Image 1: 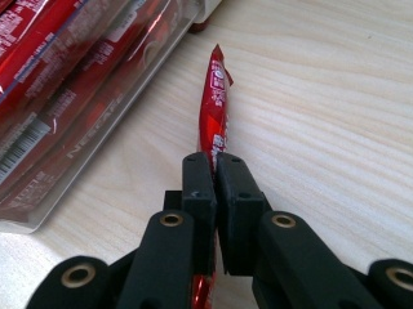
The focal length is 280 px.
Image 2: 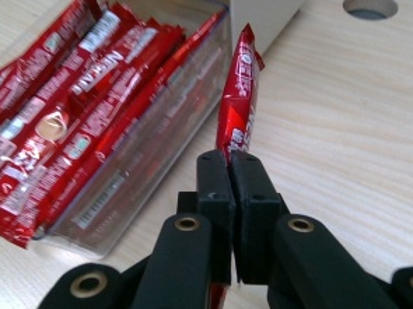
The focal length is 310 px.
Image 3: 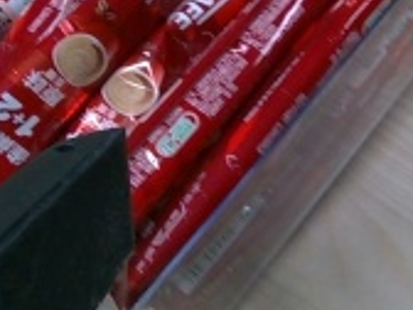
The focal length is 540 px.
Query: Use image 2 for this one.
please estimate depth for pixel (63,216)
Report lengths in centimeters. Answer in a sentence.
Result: In camera coordinates, pixel (63,216) has a depth of 13 centimeters.
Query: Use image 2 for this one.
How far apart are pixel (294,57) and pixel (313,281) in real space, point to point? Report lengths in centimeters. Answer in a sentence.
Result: Pixel (294,57) and pixel (313,281) are 25 centimeters apart.
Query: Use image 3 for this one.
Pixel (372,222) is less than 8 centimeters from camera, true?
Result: no
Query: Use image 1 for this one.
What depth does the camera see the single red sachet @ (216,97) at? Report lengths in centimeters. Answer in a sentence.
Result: The single red sachet @ (216,97) is at a depth of 13 centimeters.
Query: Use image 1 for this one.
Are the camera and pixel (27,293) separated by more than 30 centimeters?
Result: no
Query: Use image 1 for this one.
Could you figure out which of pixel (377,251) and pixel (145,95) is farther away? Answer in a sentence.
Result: Between pixel (145,95) and pixel (377,251), the one that lies farther from the camera is pixel (145,95).
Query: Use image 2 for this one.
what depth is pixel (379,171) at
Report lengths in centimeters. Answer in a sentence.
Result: The camera is separated from pixel (379,171) by 20 centimeters.
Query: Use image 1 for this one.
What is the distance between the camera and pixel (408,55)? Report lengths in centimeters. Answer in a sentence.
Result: Measured from the camera, pixel (408,55) is 17 centimeters away.
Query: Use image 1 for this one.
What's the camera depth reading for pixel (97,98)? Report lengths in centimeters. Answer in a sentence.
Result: Along the camera's viewing axis, pixel (97,98) is 12 centimeters out.
